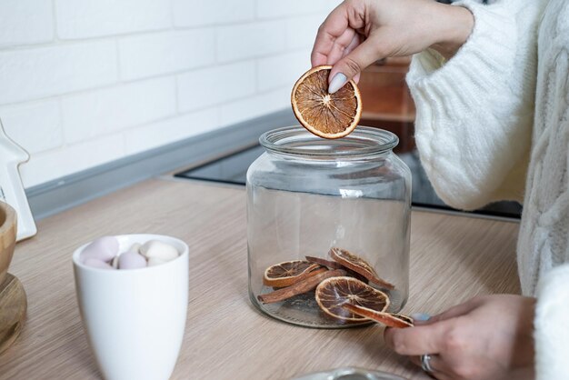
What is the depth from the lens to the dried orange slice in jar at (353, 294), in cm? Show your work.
Edges: (316, 286), (385, 312)
Physical size across the view ≈ 7.7 cm
Apparent size = √((385 − 316)² + (312 − 286)²) = 74 px
Focal length ≈ 690 px
Depth = focal length × physical size / apparent size = 690 × 7.7 / 74 = 71.8 cm
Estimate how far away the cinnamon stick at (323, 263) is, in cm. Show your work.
Edges: (305, 256), (344, 268)
Physical size across the view ≈ 4.5 cm
Apparent size = √((344 − 305)² + (268 − 256)²) = 41 px
Depth = focal length × physical size / apparent size = 690 × 4.5 / 41 = 75.7 cm
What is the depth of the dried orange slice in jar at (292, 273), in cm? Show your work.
Edges: (262, 281), (319, 264)
Physical size across the view ≈ 6.5 cm
Apparent size = √((319 − 262)² + (281 − 264)²) = 59 px
Depth = focal length × physical size / apparent size = 690 × 6.5 / 59 = 76.0 cm
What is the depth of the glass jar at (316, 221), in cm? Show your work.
Edges: (300, 126), (300, 326)
Physical size across the view ≈ 23.1 cm
Apparent size = 326 − 126 = 200 px
Depth = focal length × physical size / apparent size = 690 × 23.1 / 200 = 79.7 cm
